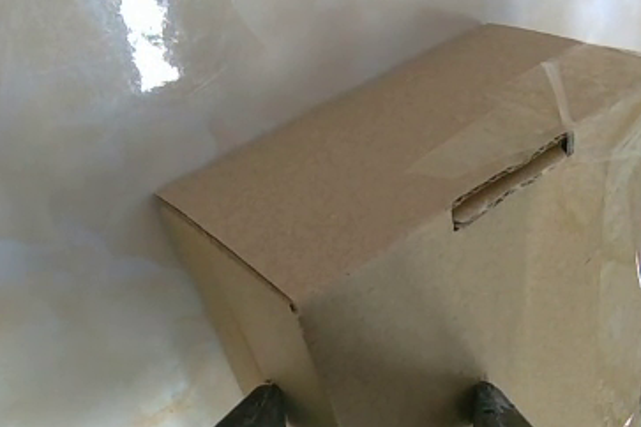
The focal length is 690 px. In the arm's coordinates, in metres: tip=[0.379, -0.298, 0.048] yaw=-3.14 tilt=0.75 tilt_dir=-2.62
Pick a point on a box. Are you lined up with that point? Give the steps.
Box: pixel (472, 226)
Spot straight below the gripper: (377, 403)
Offset right in the picture ≈ 0.005 m
Offset up in the picture ≈ 0.047 m
Picture right, in the arm's axes = (cos(yaw), sin(yaw)) = (cos(-3.14), sin(-3.14)) = (-1.000, -0.002)
Picture up, in the arm's axes = (-sin(yaw), cos(yaw)) = (0.002, -1.000)
Move = offset right × picture right + offset up × picture up = 0.005 × (-1.000, -0.002) + 0.047 × (0.002, -1.000) = (-0.005, -0.047) m
New position = tip + move = (0.379, -0.298) + (-0.005, -0.047) = (0.374, -0.345) m
Distance to move = √((-0.005)² + (-0.047)²) = 0.047 m
Lined up (within 0.02 m)? 0.047 ≥ 0.02, so no
